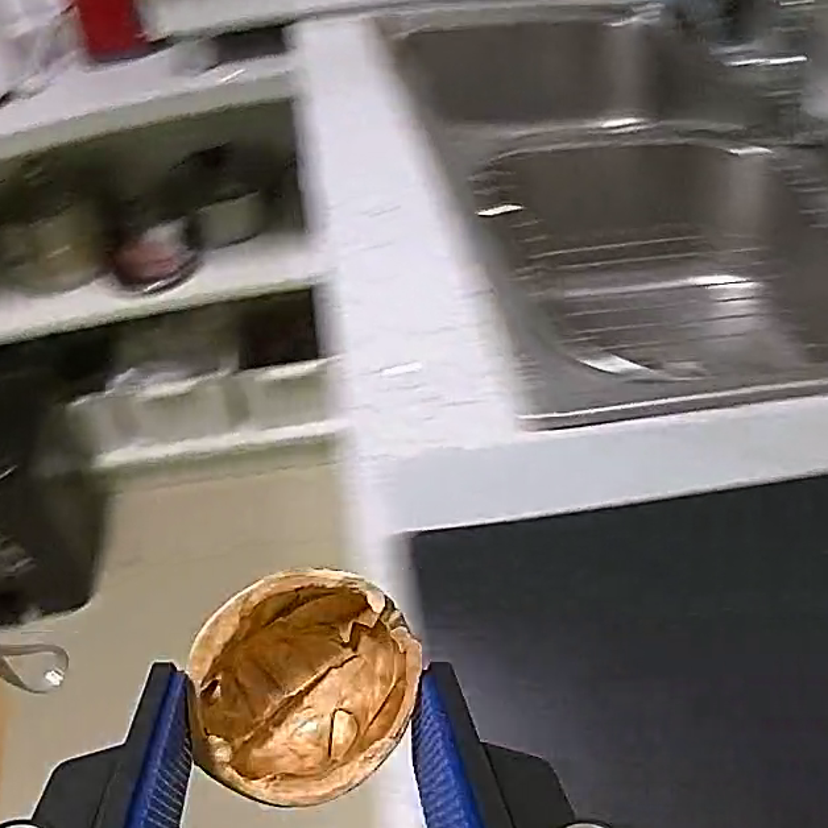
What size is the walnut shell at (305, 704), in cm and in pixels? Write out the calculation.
Real size: about 3.5 cm
Edges: (305, 570), (305, 806)
Size in pixels = 806 - 570 = 236 px
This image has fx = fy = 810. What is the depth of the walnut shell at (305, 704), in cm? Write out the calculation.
Distance = focal length * real size / size in pixels = 810 * 3.5 / 236 = 12.0 cm
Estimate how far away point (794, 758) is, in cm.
25.8
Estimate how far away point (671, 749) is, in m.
0.273
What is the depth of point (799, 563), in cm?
31.4
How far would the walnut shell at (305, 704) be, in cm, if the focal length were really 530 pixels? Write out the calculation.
Distance = focal length * real size / size in pixels = 530 * 3.5 / 236 = 7.9 cm
